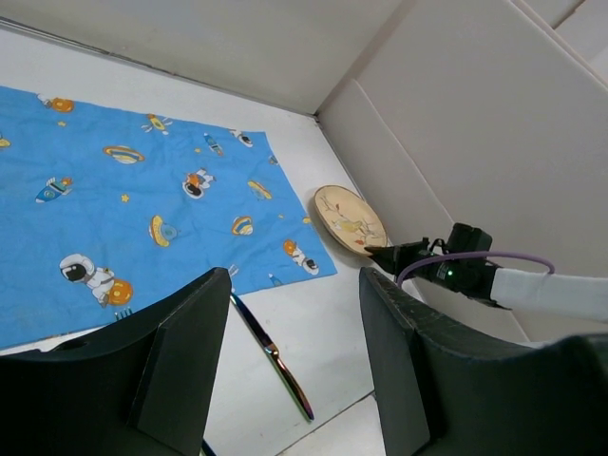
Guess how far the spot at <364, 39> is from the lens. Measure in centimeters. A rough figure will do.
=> 98 cm
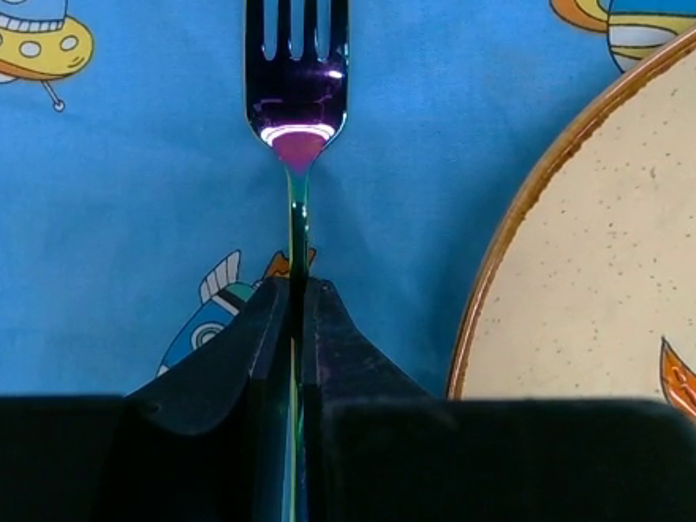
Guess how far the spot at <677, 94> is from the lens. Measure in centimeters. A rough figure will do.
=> 11 cm
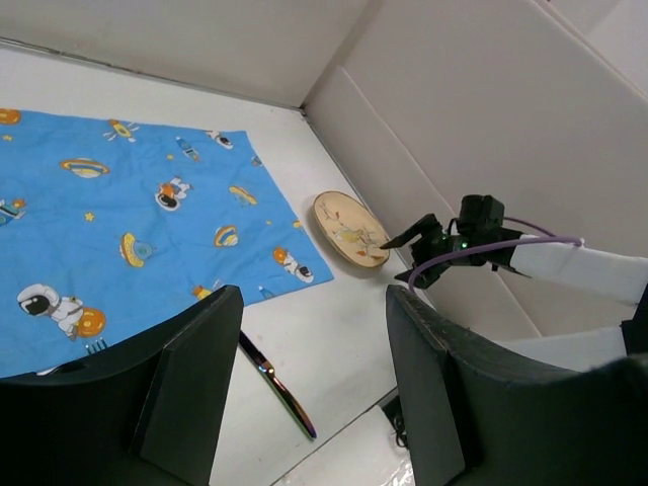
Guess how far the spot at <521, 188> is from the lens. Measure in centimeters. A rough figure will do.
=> 80 cm
